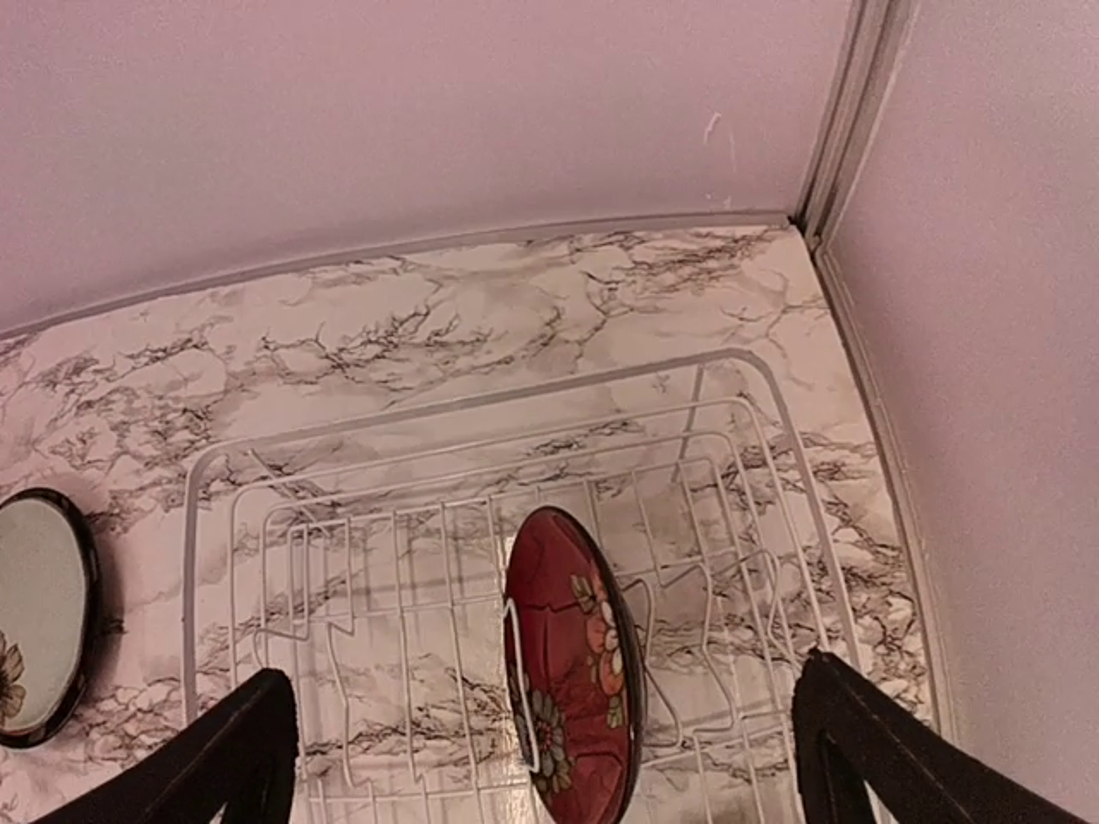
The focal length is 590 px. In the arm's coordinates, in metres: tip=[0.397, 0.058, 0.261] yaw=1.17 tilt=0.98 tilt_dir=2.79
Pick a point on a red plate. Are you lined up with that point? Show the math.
Red plate: at (577, 636)
Where the gripper would land if lowered vertically: (572, 716)
Error right in the picture: about 0.006 m
Error up in the picture: about 0.033 m
Picture right, in the arm's axes = (cos(yaw), sin(yaw)) = (cos(1.17), sin(1.17)) = (0.390, 0.921)
Picture up, in the arm's axes = (-sin(yaw), cos(yaw)) = (-0.921, 0.390)
Move = error right * picture right + error up * picture up = 0.006 * (0.390, 0.921) + 0.033 * (-0.921, 0.390) = (-0.028, 0.018) m
Target = tip + move = (0.397, 0.058) + (-0.028, 0.018) = (0.369, 0.076) m
Distance to move = sqrt((-0.028)^2 + 0.018^2) = 0.033 m
Lined up (within 0.02 m)? 0.033 >= 0.02, so no
